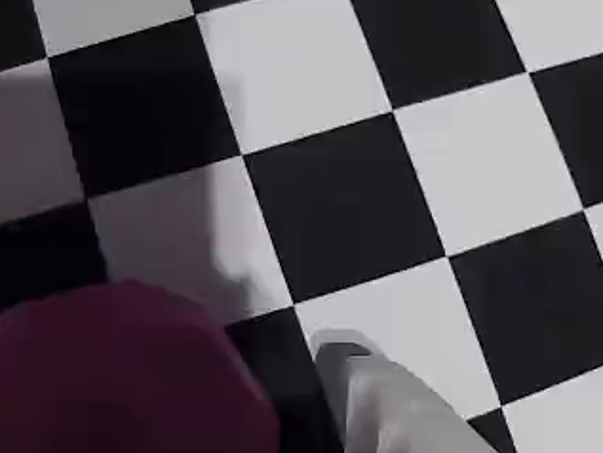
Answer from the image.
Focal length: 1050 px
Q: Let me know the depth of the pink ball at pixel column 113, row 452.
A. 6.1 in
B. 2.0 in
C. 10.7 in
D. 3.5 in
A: D
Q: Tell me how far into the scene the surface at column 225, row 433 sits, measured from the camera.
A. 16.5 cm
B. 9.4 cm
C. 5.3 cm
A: B
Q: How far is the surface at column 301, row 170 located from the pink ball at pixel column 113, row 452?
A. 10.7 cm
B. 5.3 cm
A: B
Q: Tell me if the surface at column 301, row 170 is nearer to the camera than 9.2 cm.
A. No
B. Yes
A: A
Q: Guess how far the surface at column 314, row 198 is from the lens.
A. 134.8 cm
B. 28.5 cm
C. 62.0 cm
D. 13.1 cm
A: D
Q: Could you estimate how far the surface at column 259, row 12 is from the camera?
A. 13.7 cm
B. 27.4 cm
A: A
